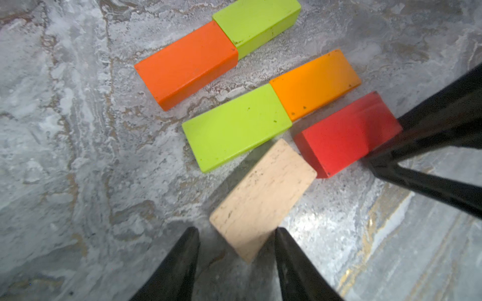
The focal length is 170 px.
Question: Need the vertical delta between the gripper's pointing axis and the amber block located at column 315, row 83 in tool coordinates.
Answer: 2.8 inches up

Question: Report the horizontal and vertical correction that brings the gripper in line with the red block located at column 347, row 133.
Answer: 2.3 inches right, then 2.0 inches up

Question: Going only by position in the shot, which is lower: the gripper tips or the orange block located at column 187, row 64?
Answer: the gripper tips

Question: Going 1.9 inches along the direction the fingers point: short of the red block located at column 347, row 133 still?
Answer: no

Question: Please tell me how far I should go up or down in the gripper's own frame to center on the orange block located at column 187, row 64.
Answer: 3.2 inches up

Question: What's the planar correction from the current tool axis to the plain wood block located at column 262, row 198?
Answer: 0.5 inches right, then 1.0 inches up

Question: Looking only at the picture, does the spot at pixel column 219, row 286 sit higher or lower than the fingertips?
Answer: lower

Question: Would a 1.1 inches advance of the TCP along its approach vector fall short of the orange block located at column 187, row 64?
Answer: yes

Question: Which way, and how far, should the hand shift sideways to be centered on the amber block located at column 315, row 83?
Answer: 1.8 inches right

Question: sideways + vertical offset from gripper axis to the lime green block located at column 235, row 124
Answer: 0.1 inches left, then 2.2 inches up

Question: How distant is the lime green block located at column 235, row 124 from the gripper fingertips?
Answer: 2.3 inches

